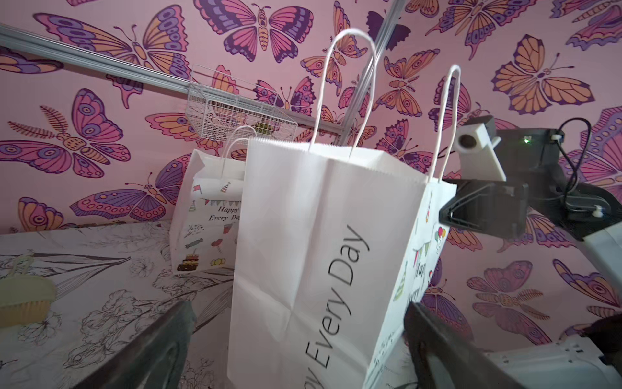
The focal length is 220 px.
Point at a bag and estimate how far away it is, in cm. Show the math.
Location: (206, 216)
Edge pixels: (199, 270), (212, 155)
Size in the image = sqrt((212 - 199)^2 + (270 - 155)^2) = 116 px
Real size: about 28.4 cm
Distance from the camera = focal length * real size / size in the image = 220 * 28.4 / 116 = 53.9 cm
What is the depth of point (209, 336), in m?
0.461
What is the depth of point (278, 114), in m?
0.745
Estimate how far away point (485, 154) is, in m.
0.292
